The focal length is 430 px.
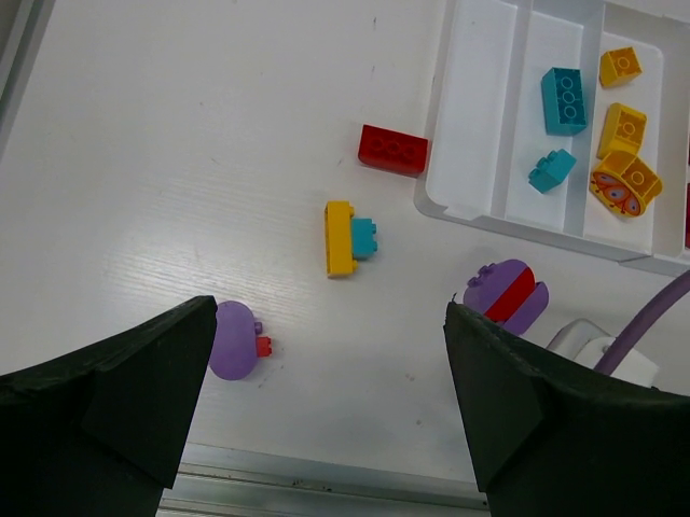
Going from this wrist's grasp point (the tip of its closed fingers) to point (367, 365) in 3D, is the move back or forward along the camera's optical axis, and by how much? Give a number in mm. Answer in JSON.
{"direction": "forward", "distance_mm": 231}

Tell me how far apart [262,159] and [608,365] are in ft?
1.04

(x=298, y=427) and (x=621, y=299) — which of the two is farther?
(x=621, y=299)

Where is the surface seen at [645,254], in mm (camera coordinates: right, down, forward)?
(285, -7, 398)

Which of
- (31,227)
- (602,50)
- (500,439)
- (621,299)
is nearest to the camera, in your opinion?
(500,439)

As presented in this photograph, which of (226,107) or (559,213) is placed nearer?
(226,107)

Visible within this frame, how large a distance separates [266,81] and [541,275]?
1.083 ft

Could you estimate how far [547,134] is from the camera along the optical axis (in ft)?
1.44

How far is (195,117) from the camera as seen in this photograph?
392 millimetres

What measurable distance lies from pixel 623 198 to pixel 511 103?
0.478 ft

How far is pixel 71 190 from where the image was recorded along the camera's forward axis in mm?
366

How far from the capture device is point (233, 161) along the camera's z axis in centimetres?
39.1

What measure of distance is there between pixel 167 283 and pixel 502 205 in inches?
12.49

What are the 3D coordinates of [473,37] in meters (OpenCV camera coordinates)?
(0.137, -0.240, 0.447)

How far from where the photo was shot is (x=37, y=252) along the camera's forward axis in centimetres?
35.5

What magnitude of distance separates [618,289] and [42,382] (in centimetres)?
48.7

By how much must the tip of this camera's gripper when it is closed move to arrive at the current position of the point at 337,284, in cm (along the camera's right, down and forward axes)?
(0.0, 0.4, 23.8)

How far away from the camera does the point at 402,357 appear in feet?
1.27

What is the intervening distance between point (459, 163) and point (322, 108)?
14.6 cm

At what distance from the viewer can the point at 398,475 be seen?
0.37 meters

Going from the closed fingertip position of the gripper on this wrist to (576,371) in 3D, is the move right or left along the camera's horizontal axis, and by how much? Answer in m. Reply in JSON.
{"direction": "right", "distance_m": 0.053}

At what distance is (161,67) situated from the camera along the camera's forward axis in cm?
39.4

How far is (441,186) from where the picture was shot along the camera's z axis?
1.360 feet

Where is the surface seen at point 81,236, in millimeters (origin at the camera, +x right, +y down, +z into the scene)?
(-227, -22, 362)

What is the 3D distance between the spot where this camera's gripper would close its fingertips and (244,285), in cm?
24.1

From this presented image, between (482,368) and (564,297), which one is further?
(564,297)

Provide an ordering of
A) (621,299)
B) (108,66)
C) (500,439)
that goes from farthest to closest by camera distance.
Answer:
(621,299) > (108,66) > (500,439)
